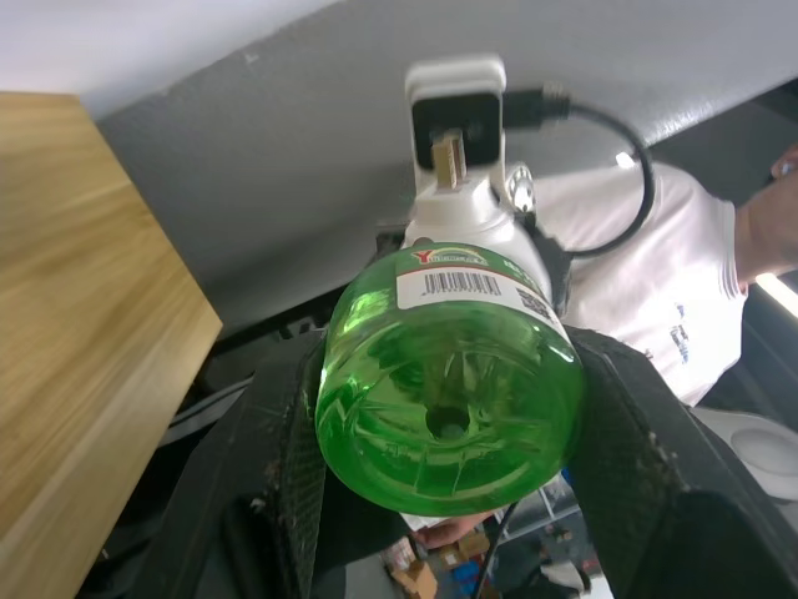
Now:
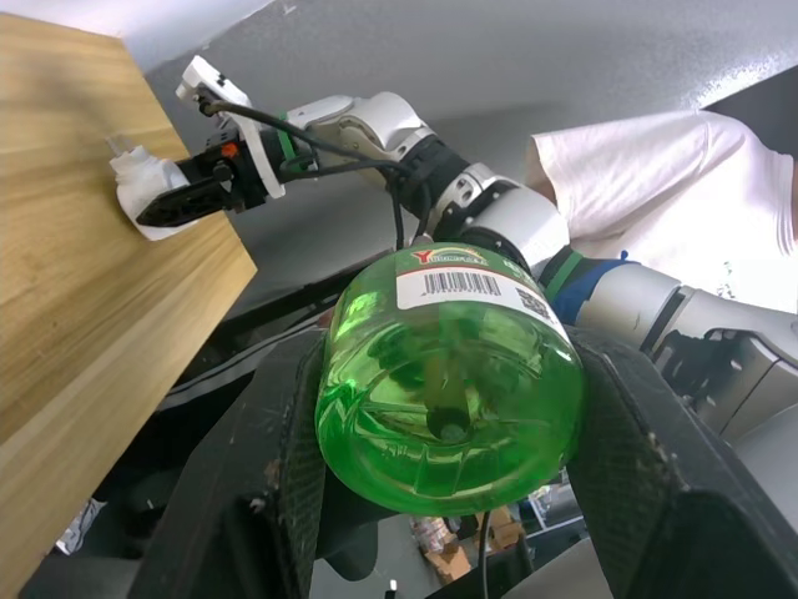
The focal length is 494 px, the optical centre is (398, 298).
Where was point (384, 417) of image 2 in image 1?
moved
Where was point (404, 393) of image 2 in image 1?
moved
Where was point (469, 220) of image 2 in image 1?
hidden
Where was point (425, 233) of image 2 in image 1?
hidden
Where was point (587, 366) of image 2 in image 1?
on the gripper
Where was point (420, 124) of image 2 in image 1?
moved
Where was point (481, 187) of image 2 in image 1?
moved
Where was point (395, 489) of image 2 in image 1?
on the gripper
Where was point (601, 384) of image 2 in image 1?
on the gripper
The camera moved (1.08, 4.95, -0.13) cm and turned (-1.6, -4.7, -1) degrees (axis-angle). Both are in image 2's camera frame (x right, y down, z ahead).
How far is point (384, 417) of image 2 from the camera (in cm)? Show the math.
Match in image 1: it moved, so can't triangulate
Depth by eye ≈ 7.7 cm
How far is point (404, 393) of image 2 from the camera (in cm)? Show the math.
Match in image 1: it moved, so can't triangulate
Depth by eye ≈ 7.6 cm
